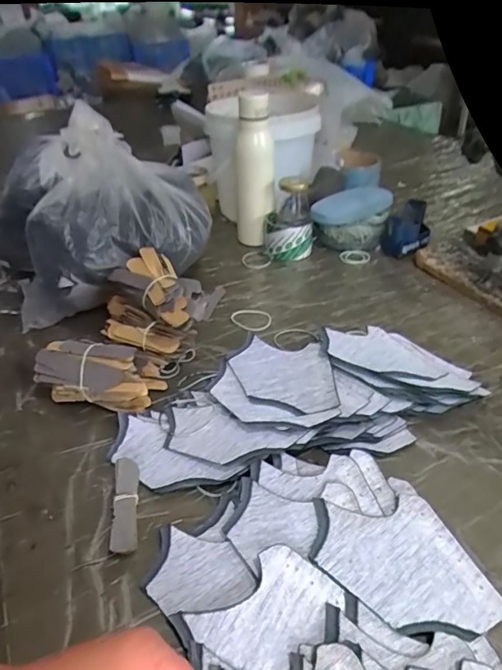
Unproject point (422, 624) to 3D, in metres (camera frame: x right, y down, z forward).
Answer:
(0.117, 0.197, 0.316)

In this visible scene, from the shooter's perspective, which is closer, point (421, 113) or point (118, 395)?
point (118, 395)

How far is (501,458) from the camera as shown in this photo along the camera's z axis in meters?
0.441

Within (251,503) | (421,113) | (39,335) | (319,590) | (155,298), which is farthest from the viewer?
(421,113)

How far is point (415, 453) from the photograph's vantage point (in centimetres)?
45.1

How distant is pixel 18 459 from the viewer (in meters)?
0.455

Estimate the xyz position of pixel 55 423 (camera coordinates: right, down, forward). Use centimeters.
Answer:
(-21.1, 9.5, 50.1)

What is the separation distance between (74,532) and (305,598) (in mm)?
196

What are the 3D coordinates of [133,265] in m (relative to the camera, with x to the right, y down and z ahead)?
(-0.146, -0.086, 0.578)

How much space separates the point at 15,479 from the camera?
0.434 m

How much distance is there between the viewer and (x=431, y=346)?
590 mm

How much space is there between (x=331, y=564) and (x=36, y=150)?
2.041 feet

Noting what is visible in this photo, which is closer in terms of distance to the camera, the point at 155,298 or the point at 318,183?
the point at 155,298

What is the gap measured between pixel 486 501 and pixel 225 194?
0.674 meters

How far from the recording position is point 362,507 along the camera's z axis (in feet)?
1.258

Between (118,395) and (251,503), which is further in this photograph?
(118,395)

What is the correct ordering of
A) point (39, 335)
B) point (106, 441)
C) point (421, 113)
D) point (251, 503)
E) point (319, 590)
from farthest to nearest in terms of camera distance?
point (421, 113) > point (39, 335) > point (106, 441) > point (251, 503) > point (319, 590)

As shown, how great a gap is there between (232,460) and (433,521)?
177mm

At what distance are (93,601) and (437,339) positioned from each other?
1.571 feet

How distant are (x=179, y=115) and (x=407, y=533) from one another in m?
0.943

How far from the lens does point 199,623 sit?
32.0 cm

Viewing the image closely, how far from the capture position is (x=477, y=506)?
1.321 ft

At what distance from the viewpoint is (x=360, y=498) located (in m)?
0.390
